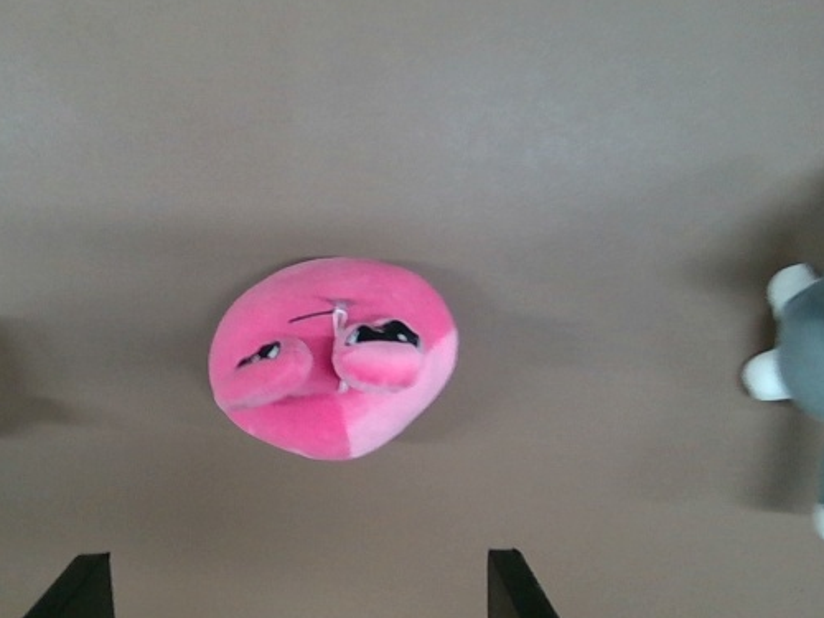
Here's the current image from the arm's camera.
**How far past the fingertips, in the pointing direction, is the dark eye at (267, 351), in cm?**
23.7 cm

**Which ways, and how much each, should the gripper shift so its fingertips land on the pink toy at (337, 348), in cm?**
Right: 0.9 cm / up: 2.3 cm / forward: 22.5 cm

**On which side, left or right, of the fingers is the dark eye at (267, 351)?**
Left

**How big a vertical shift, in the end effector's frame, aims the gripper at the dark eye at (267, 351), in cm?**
Up: 1.9 cm

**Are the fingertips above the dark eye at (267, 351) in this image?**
No

